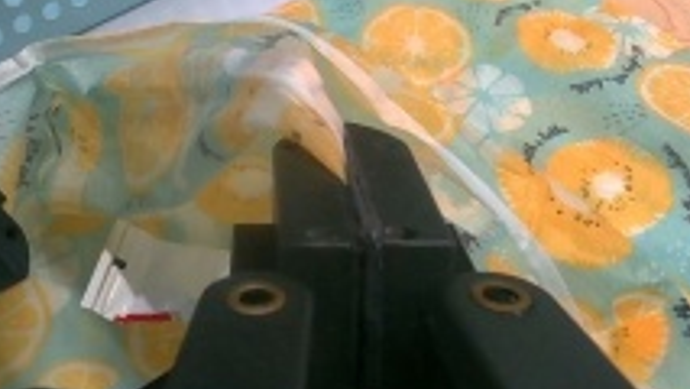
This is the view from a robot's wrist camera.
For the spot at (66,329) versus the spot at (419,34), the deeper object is the spot at (419,34).
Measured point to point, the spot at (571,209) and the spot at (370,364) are 21.6 cm apart.
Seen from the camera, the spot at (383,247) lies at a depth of 8.1 cm.
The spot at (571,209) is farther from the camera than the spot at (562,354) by 21.5 cm.
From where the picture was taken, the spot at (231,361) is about 6.4 cm away.
